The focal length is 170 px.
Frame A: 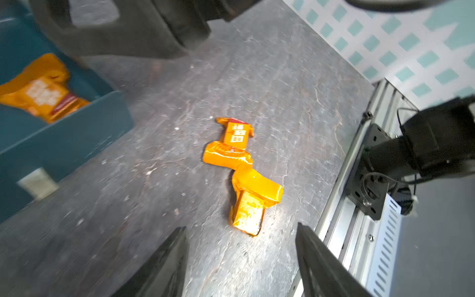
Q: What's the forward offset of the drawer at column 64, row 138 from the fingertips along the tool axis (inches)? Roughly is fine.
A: 3
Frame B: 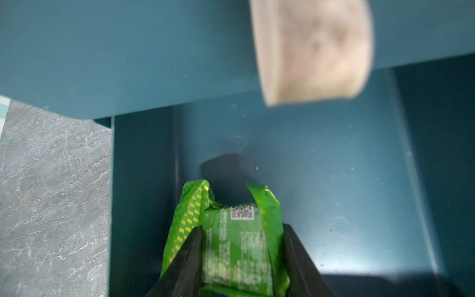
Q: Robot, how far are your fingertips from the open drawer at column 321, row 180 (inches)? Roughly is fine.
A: 3
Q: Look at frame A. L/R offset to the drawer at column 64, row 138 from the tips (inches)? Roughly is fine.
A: 6 to the left
